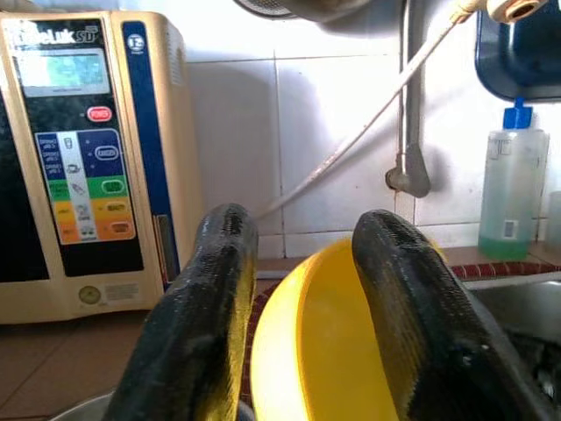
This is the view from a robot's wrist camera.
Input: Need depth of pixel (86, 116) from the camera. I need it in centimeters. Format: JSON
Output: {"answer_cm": 29.7}
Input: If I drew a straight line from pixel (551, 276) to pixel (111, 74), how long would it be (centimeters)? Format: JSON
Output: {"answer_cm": 53.6}
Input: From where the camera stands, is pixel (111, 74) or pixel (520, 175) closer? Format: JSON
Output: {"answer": "pixel (111, 74)"}
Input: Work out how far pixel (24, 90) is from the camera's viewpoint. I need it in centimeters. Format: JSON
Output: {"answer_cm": 28.8}
